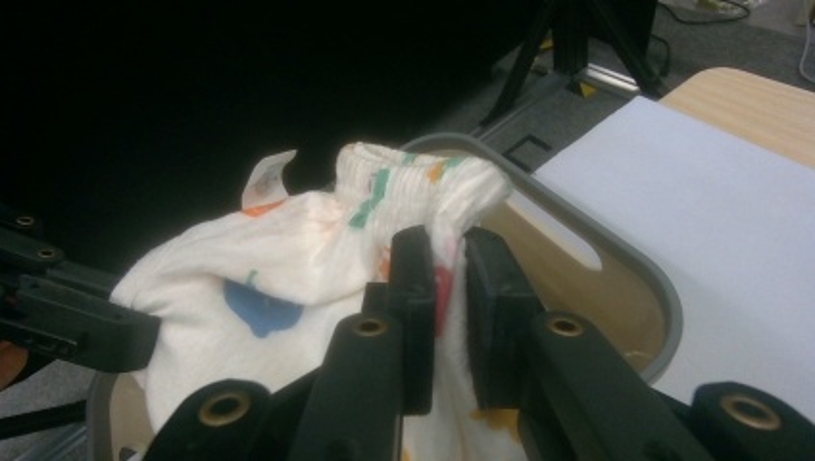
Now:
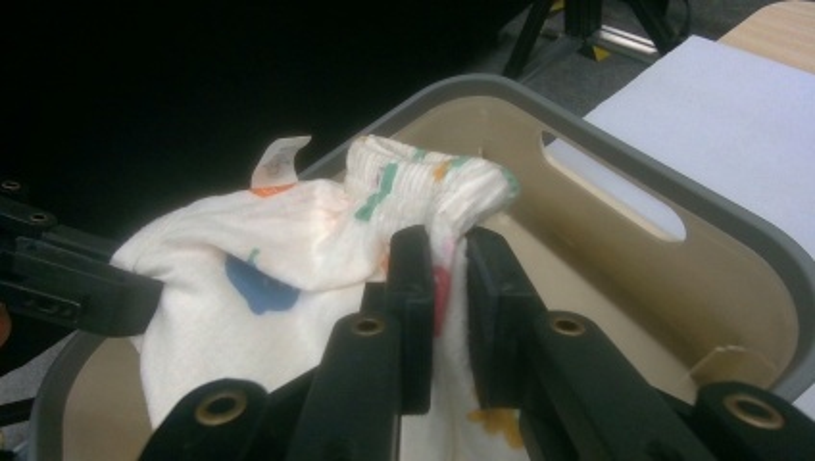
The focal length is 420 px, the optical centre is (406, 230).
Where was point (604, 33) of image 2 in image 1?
[591, 71]
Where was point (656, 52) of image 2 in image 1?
[638, 91]
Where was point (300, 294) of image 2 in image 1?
[303, 310]
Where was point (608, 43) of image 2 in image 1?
[594, 80]
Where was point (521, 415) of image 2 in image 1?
on the gripper
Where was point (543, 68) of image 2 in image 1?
[532, 102]
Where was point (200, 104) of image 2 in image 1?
[209, 132]
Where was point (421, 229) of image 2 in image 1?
moved
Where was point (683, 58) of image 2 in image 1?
[629, 115]
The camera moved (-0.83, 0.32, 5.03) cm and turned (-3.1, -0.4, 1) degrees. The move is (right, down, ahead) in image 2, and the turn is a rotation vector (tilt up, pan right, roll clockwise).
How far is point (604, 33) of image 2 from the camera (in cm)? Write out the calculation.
Same point in image 1: (591, 71)
Lens distortion: small
With the camera's turn undone = (591, 71) rotated by (3.1, 0.4, -1) degrees = (596, 41)
Disparity in x = 596 - 604 = -8 px, too small to triangulate
Depth by eye ≈ 130.2 cm
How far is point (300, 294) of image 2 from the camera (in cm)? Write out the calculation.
Same point in image 1: (303, 310)
Lens distortion: small
With the camera's turn undone = (303, 310) rotated by (3.1, 0.4, -1) degrees = (308, 288)
Disparity in x = 308 - 300 = 8 px, too small to triangulate
Depth by eye ≈ 14.4 cm
